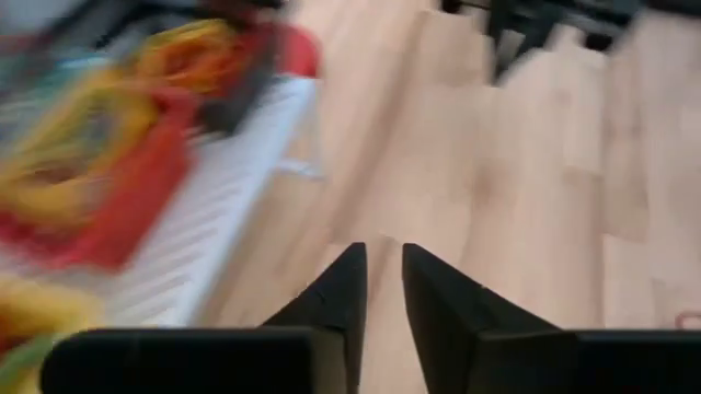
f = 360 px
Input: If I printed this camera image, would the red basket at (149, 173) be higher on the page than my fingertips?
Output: Yes.
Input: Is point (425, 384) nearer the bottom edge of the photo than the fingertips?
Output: Yes.
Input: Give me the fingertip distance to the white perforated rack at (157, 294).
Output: 0.163 m in a straight line.
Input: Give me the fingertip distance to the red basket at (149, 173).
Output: 0.155 m in a straight line.
